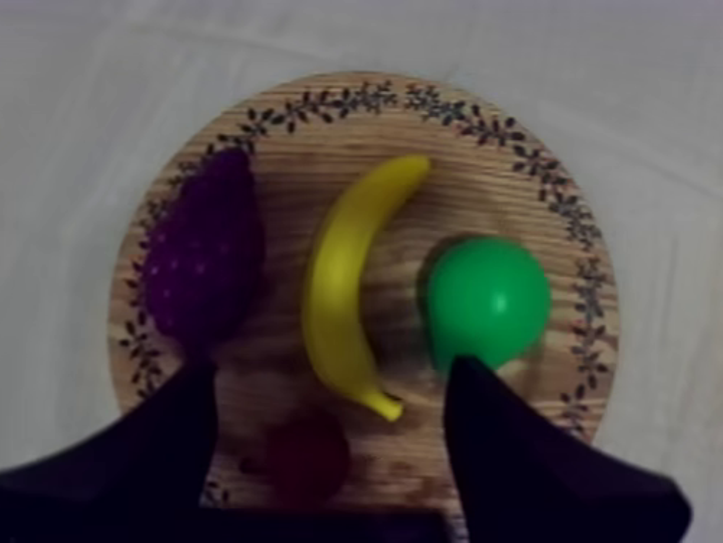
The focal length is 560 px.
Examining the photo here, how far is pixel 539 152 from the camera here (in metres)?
0.322

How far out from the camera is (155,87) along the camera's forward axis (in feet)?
1.113

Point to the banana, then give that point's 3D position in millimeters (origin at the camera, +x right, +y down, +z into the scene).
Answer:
(349, 289), at (-6, 9, 293)

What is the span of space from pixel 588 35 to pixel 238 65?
23.9 cm

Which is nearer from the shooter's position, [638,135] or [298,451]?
[298,451]

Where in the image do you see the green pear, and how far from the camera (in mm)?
[488, 295], 268 mm

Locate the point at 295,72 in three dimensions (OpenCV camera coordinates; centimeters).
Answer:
(-4.2, -12.6, 34.0)

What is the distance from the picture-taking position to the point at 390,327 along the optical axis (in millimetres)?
322

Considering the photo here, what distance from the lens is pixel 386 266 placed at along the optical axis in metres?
0.325

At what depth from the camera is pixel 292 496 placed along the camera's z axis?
28.7 cm

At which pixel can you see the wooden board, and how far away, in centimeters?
[342,98], 32.7 centimeters

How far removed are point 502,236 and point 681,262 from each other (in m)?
0.129

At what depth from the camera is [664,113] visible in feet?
1.109

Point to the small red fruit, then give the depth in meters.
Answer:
(306,454), 0.283 meters

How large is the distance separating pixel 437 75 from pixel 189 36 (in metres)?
0.168

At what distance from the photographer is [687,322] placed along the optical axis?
0.324 meters

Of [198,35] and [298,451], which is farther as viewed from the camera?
[198,35]

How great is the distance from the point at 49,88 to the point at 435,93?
267 mm

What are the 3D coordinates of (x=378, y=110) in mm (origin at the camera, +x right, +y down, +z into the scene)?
(10, -96, 327)

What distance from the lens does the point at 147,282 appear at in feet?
0.918
